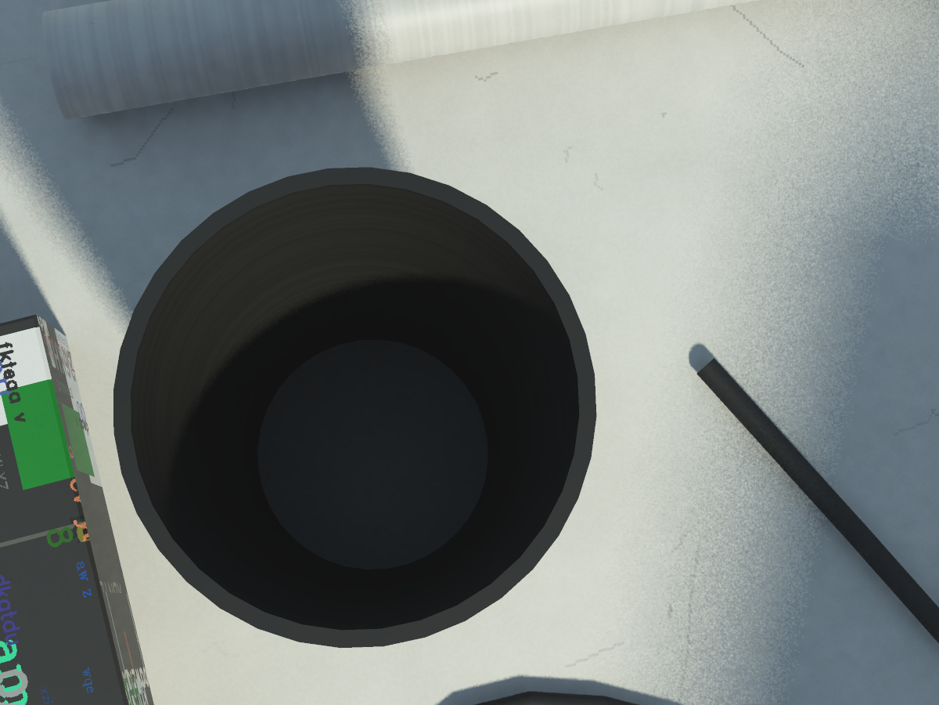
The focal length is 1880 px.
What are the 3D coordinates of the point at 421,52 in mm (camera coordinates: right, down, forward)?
(-11, -68, 429)

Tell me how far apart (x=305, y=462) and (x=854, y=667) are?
0.133 m

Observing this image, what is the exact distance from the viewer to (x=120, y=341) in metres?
0.434

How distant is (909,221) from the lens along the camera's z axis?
44.2cm

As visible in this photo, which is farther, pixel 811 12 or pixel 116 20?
pixel 811 12

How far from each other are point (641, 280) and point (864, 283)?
5.2cm

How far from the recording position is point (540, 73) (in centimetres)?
44.5

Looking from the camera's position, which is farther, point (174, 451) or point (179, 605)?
point (179, 605)

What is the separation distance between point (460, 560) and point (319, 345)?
7.1 cm

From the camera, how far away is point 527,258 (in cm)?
32.9

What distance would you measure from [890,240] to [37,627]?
0.696 feet

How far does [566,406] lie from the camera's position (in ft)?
1.101

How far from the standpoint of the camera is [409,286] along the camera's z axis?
1.266 feet

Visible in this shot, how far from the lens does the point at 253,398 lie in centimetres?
41.4

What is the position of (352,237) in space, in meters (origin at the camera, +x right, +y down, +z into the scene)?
(-0.022, -0.022, 0.359)

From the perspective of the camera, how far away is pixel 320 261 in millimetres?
369

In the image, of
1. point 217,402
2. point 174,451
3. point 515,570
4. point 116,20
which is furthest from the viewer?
point 116,20

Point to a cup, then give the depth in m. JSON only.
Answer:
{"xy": [354, 407], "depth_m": 0.429}
